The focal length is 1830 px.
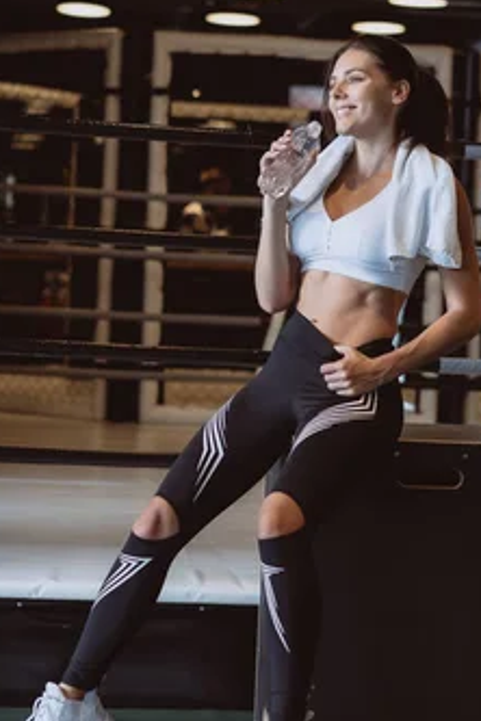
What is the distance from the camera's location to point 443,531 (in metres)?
3.30

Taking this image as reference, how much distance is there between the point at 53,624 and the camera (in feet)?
12.0

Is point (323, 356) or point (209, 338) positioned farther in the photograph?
point (209, 338)

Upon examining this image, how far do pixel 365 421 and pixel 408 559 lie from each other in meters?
0.29

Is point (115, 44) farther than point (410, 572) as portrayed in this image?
Yes

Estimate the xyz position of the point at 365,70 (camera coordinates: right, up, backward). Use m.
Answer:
(0.22, 0.52, -3.25)

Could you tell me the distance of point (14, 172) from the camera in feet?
36.8

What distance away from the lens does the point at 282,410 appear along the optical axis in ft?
10.6

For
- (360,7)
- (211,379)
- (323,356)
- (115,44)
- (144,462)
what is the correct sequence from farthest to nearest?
(360,7), (115,44), (211,379), (144,462), (323,356)

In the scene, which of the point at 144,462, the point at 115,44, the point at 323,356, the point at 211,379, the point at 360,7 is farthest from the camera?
the point at 360,7

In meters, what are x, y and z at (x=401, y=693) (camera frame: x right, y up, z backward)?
(0.29, -0.60, -3.30)

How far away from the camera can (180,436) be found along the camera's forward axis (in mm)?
7900

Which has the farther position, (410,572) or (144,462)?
(144,462)

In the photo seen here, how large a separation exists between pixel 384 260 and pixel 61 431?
4.70 m

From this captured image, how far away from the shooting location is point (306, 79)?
1195cm

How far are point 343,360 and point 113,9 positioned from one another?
26.4ft

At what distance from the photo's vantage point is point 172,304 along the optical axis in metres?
11.7

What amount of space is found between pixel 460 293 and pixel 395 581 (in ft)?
1.74

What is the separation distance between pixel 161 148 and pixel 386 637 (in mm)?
5776

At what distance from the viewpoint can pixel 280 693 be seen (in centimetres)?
305

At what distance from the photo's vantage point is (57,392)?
1037 cm

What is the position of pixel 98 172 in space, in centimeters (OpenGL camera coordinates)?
(-80, 106, -1028)

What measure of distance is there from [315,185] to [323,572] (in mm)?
694
